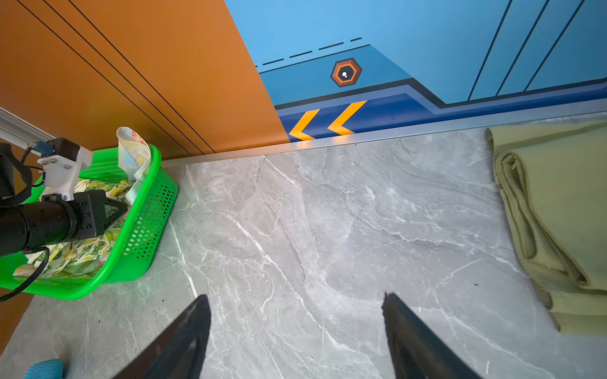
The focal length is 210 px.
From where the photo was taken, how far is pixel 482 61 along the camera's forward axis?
0.979 feet

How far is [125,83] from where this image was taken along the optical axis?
0.384 metres

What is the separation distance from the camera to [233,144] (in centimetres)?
50.5

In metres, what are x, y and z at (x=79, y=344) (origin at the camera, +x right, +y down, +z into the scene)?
(-0.389, 0.266, 0.381)

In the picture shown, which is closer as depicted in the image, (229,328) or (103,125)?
(229,328)

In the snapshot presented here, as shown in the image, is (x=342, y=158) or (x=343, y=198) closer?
(x=343, y=198)

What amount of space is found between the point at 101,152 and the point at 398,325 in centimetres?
61.5

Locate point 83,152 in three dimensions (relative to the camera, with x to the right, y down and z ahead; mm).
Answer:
(-340, -49, 338)

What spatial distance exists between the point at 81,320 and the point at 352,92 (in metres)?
0.634

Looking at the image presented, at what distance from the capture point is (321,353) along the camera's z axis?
26.8 centimetres

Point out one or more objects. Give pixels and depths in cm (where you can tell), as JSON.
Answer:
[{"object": "olive skirt", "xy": [558, 196]}, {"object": "basket", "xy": [147, 213], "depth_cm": 39.0}]

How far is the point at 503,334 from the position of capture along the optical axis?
228mm

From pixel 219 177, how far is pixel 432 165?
403 mm

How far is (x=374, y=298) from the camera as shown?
10.92 inches

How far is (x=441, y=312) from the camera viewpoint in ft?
0.825

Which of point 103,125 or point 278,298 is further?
point 103,125

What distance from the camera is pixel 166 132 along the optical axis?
491 millimetres

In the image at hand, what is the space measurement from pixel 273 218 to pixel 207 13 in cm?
29.2
